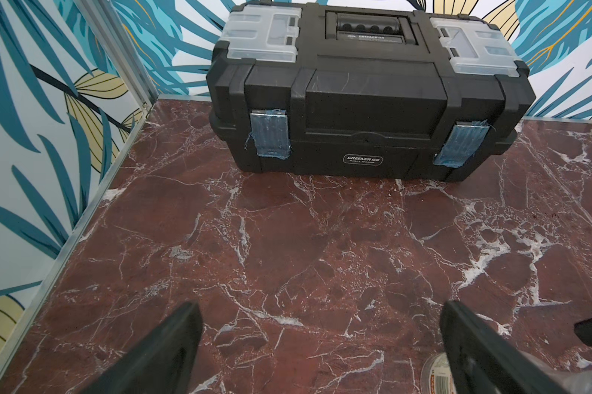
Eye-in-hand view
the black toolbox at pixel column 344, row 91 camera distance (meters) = 0.289
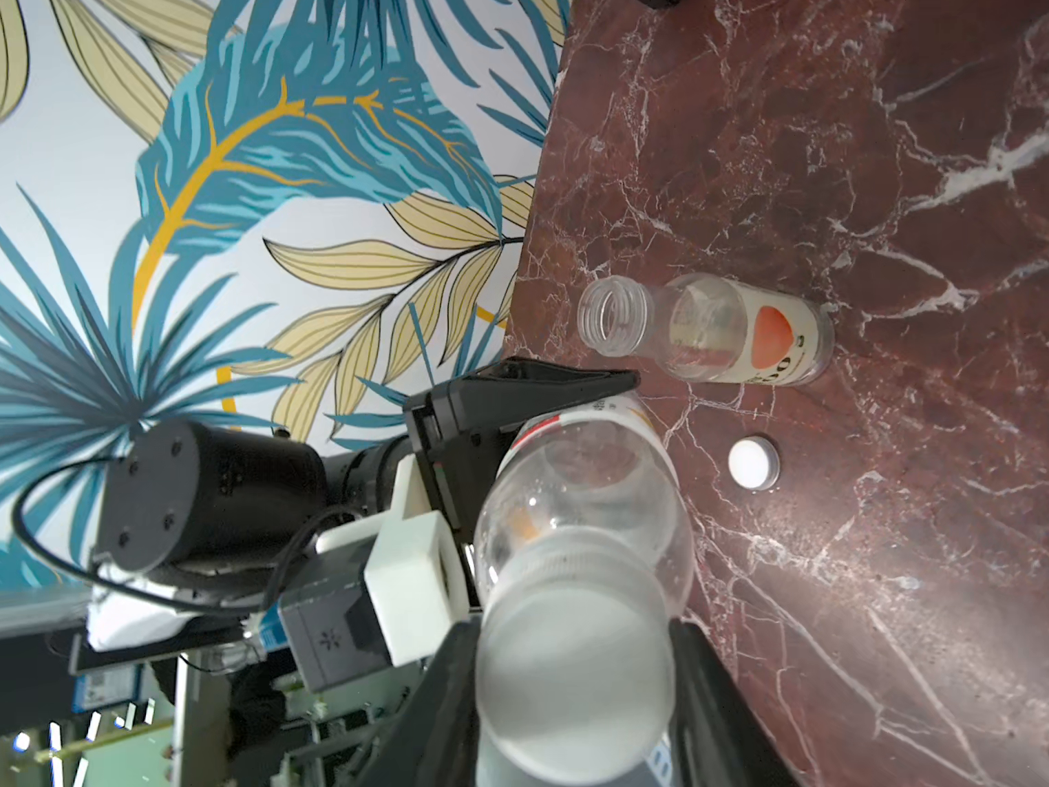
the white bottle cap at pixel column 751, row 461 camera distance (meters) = 0.381
